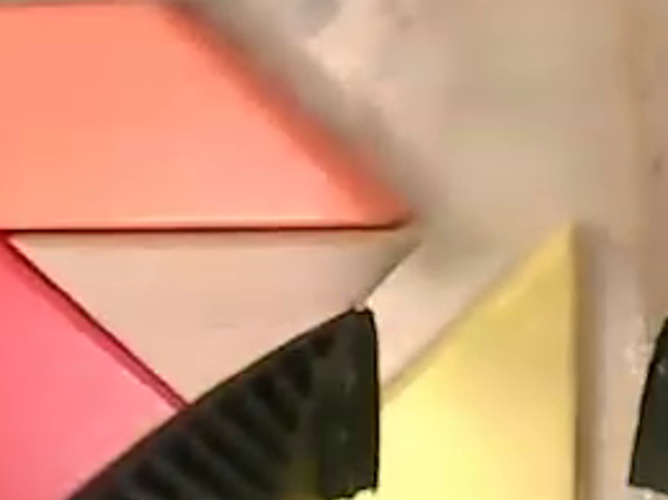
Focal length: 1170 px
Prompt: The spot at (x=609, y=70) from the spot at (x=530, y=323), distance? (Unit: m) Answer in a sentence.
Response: The spot at (x=609, y=70) and the spot at (x=530, y=323) sit about 0.031 m from each other.

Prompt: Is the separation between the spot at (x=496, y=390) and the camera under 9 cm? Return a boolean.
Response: false

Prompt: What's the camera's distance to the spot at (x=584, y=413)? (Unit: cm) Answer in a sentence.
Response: The camera sees the spot at (x=584, y=413) at a depth of 14.3 cm.

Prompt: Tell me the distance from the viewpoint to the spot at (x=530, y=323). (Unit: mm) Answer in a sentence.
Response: In this image, the depth of the spot at (x=530, y=323) is roughly 138 mm.

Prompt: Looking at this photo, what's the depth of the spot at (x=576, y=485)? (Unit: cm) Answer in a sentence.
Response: In this image, the depth of the spot at (x=576, y=485) is roughly 14.5 cm.

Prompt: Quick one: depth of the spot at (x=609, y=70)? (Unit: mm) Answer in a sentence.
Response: Along the camera's viewing axis, the spot at (x=609, y=70) is 130 mm out.

